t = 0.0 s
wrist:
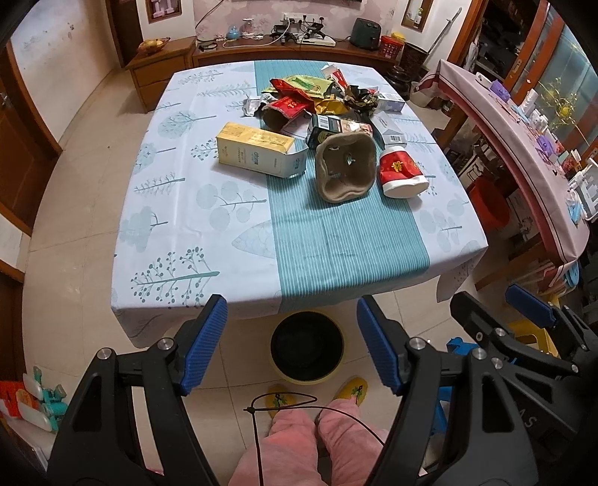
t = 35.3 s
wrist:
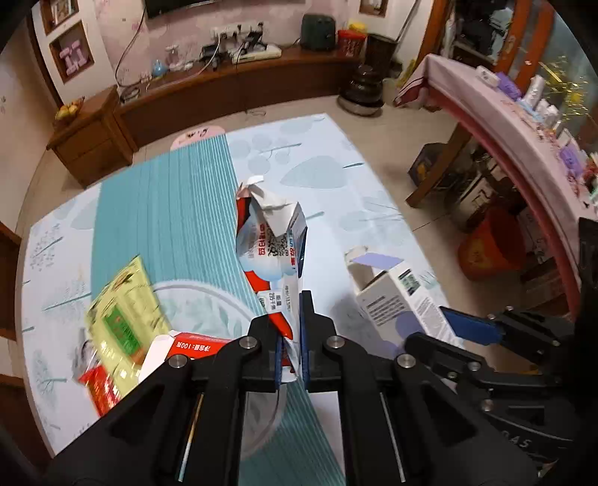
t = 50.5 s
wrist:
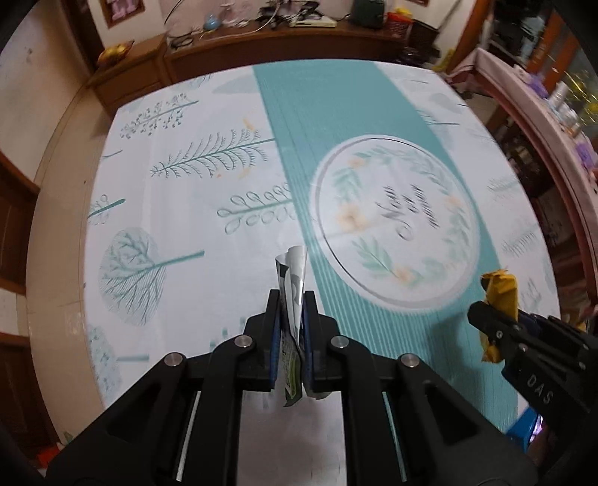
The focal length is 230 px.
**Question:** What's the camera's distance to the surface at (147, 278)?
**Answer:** Estimated at 0.177 m.

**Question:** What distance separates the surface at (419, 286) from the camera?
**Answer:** Roughly 0.179 m.

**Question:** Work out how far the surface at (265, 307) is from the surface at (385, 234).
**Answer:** Around 0.122 m.

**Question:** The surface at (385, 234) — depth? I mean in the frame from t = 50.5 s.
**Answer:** About 0.196 m.

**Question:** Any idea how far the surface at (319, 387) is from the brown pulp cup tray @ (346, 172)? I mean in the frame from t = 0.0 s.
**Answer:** They're about 0.806 m apart.

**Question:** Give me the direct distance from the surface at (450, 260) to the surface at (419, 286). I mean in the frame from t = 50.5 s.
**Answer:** approx 0.050 m

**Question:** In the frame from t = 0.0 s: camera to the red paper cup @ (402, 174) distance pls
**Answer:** Approximately 0.328 m.

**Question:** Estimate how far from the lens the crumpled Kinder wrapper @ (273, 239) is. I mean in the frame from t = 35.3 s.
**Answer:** Depth: 0.102 m.

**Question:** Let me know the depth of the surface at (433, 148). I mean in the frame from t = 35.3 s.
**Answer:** The surface at (433, 148) sits about 0.973 m away.

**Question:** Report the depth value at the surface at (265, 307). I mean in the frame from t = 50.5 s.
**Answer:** 0.172 m, roughly.

